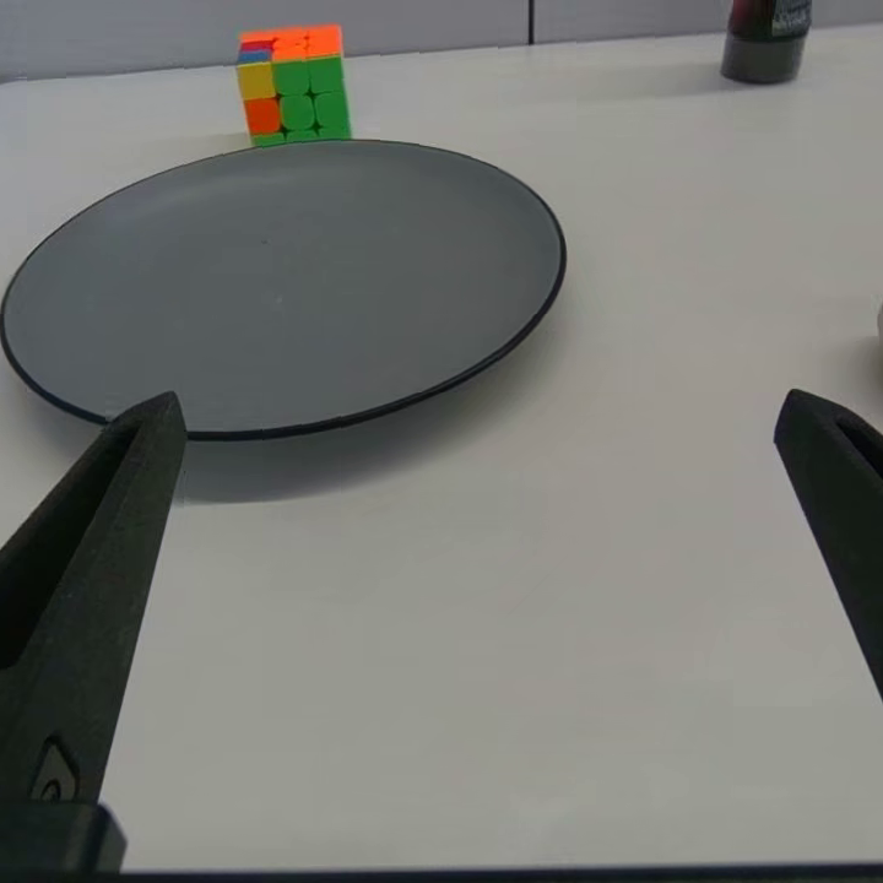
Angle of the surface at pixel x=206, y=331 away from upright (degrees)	88
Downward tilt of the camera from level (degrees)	42
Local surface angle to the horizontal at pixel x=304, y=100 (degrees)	89
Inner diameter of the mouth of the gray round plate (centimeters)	20.7
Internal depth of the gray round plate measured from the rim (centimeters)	1.6
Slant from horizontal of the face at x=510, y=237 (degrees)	22
